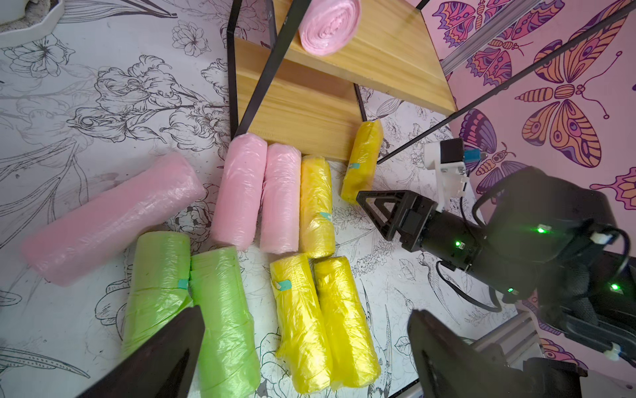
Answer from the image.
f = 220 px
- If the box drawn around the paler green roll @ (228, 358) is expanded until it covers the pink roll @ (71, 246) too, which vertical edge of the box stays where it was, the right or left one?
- Right.
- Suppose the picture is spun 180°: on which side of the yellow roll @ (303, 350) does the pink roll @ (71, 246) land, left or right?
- Right.
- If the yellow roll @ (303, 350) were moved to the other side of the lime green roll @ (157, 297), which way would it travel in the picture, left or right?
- Left.
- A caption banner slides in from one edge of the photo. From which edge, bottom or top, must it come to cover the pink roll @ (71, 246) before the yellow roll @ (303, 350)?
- Top.
